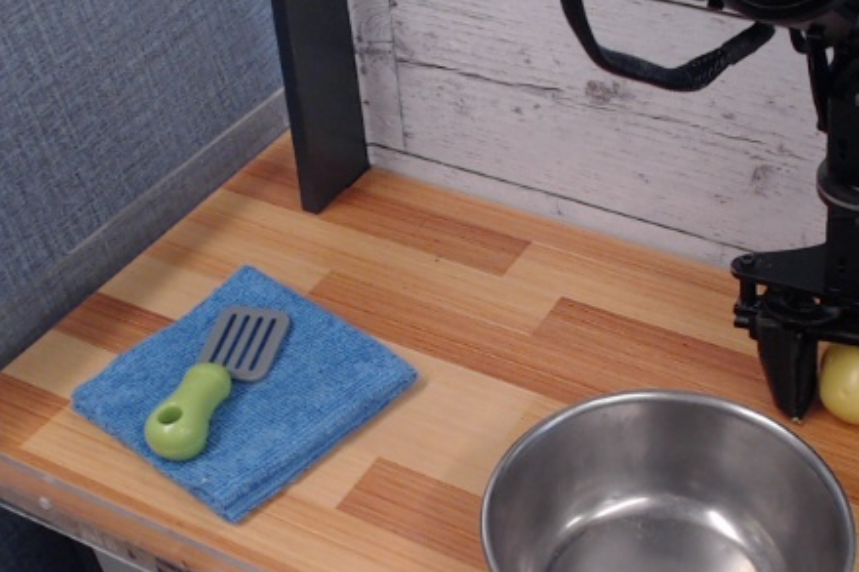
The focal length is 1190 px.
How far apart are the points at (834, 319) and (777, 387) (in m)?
0.037
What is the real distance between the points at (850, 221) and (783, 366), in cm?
7.2
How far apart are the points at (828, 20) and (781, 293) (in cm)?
16.4
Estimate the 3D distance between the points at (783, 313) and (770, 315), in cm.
0.5
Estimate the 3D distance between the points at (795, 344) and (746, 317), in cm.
2.3
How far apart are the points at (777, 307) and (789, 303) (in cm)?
0.5
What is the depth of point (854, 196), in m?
0.393
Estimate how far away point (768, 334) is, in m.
0.450
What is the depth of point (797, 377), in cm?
46.3
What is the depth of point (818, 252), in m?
0.447
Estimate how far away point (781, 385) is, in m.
0.466
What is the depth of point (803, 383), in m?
0.477
